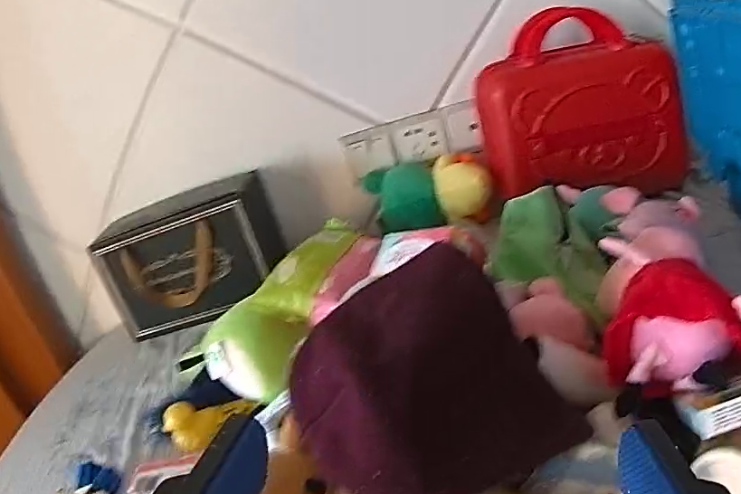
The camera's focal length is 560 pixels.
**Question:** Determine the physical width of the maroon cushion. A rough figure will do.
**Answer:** 16 centimetres.

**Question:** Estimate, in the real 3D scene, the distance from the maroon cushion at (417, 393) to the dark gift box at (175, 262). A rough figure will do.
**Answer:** 57 centimetres.

